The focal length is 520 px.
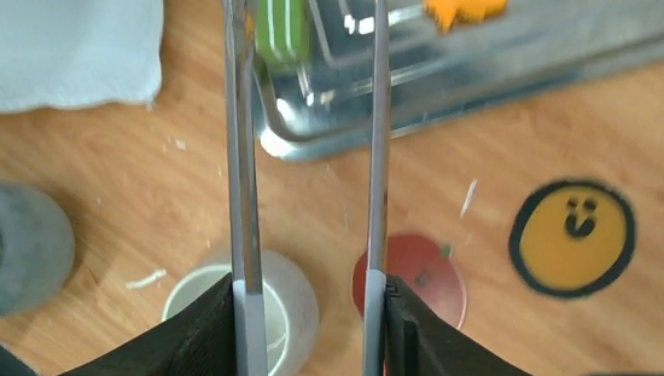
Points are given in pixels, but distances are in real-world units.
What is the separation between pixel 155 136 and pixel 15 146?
118 millimetres

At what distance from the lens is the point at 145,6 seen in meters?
0.403

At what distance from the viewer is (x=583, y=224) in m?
0.363

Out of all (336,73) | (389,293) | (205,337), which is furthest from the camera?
(336,73)

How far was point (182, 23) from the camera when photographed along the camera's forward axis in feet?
1.356

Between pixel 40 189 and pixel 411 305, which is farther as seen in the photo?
pixel 40 189

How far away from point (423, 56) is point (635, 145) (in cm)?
16.4

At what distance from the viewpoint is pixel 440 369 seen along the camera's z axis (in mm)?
78

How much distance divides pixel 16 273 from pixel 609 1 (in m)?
0.445

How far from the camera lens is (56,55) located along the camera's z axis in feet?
1.366

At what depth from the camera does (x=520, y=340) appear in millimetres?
361

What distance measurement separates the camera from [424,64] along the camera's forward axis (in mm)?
388

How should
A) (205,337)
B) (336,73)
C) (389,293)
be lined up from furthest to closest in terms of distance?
(336,73) → (389,293) → (205,337)

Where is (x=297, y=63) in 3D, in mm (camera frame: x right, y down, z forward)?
(-25, -92, 394)

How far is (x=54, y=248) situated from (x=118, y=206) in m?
0.059

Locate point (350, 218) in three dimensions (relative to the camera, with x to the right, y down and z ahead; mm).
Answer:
(14, 23, 383)

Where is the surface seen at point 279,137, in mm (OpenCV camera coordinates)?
(-39, -37, 388)

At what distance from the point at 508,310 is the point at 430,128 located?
0.466 ft

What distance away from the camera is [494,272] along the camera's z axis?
368 mm

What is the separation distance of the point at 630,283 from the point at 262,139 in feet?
0.925

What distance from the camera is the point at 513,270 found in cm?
36.6

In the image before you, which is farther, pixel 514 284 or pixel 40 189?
pixel 40 189

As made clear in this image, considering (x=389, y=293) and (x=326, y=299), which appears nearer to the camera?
(x=389, y=293)
